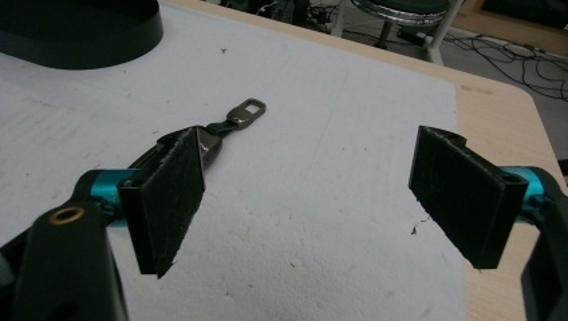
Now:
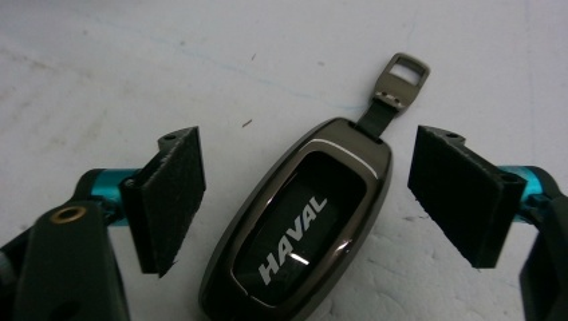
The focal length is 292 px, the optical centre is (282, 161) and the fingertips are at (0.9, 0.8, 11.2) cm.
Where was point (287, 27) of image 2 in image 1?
[192, 86]
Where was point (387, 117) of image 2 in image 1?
[229, 127]
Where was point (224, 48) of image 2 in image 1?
[152, 97]
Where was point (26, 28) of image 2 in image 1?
[43, 88]
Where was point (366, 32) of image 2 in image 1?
[238, 89]
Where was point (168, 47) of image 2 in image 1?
[120, 96]
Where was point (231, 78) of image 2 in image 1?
[152, 111]
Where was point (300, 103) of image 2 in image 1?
[188, 123]
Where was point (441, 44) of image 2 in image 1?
[282, 94]
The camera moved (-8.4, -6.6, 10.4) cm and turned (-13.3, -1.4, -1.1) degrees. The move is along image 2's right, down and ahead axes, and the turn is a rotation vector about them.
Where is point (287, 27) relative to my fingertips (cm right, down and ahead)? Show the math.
In image 1: (192, 86)
Lens distortion: small
Without the rotation = (192, 86) rotated by (13.3, 1.4, 1.1) degrees = (194, 7)
Shift in x = 194 - 287 = -93 px
Pixels from centre = 194 - 282 = -88 px
Depth = (focal length × move right - pixels from centre × move ahead) / shift = (292 × (-8.4) - (-88) × 10.4) / (-93) = (-2452.8 - (-915.2)) / (-93) = -1537.6 / (-93) = 16.5 cm
Right of the camera = (x - centre x) × depth / focal length = (287 - 282) × 16.5 / 292 = 0.3 cm
Down from the camera = (y - centre y) × depth / focal length = (27 - 161) × 16.5 / 292 = -7.6 cm
Offset = (right, down, depth) - fingertips = (0.3, -7.6, 16.5) - (0.9, 0.8, 11.2) = (-0.6, -8.4, 5.3) cm
Is that point where the fingertips would close? no
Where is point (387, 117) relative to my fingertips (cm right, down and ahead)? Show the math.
In image 1: (229, 127)
Lens distortion: small
Without the rotation = (229, 127) rotated by (13.3, 1.4, 1.1) degrees = (235, 54)
Shift in x = 235 - 387 = -152 px
Pixels from centre = 235 - 282 = -47 px
Depth = (focal length × move right - pixels from centre × move ahead) / shift = (292 × (-8.4) - (-47) × 10.4) / (-152) = (-2452.8 - (-488.8)) / (-152) = -1964 / (-152) = 12.9 cm
Right of the camera = (x - centre x) × depth / focal length = (387 - 282) × 12.9 / 292 = 4.6 cm
Down from the camera = (y - centre y) × depth / focal length = (117 - 161) × 12.9 / 292 = -1.9 cm
Offset = (right, down, depth) - fingertips = (4.6, -1.9, 12.9) - (0.9, 0.8, 11.2) = (3.7, -2.7, 1.7) cm
Is that point where the fingertips would close? no
